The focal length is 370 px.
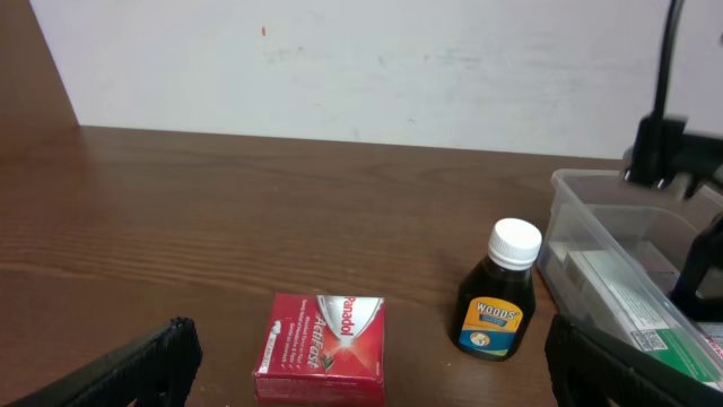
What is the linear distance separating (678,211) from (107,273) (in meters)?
0.542

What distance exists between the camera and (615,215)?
35.2 centimetres

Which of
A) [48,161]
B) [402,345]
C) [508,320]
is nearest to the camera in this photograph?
[508,320]

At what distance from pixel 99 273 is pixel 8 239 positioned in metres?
0.133

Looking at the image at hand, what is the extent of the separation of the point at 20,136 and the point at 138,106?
169mm

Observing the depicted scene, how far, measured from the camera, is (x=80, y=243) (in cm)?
38.2

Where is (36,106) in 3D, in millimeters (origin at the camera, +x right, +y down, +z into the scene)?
(-524, -157, 580)

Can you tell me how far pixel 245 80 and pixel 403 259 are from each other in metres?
0.403

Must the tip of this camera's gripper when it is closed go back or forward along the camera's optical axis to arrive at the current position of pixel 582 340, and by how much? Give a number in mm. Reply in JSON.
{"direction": "back", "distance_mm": 22}

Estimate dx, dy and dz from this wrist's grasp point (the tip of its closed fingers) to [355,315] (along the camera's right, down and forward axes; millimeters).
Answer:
(-6, 49, 177)

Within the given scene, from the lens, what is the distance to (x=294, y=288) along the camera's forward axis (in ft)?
1.106

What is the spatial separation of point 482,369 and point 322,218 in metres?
0.237

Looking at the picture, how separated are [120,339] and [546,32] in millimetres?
613

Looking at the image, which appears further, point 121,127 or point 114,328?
point 121,127

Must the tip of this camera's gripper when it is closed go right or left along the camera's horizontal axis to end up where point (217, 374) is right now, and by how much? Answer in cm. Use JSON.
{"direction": "left", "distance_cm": 10.6}

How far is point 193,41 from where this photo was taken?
0.561 m

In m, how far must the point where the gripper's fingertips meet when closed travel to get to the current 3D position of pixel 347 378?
0.160

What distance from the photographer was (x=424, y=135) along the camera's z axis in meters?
0.609

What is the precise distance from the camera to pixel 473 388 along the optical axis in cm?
26.1

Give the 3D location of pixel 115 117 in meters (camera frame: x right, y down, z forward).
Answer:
(-0.437, -0.154, 0.639)

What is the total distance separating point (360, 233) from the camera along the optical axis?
412mm

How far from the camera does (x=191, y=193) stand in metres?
0.471

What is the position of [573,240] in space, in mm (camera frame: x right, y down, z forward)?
(182, 31, 317)

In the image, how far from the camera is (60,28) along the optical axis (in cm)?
56.8

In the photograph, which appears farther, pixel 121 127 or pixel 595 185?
pixel 121 127

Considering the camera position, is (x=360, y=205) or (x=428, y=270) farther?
(x=360, y=205)

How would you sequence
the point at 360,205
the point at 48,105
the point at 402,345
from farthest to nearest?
the point at 48,105, the point at 360,205, the point at 402,345
